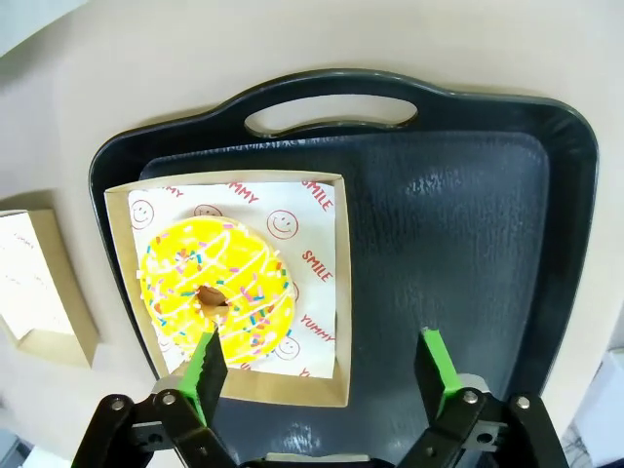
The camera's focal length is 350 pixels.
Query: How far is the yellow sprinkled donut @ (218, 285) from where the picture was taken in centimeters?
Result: 17.8 centimeters or so.
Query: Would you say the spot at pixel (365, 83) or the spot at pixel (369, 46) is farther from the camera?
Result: The spot at pixel (369, 46), it's more distant.
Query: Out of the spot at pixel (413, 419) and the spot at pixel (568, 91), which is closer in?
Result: The spot at pixel (568, 91) is the nearer one.
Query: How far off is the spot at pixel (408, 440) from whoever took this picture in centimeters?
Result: Roughly 26.8 centimeters.
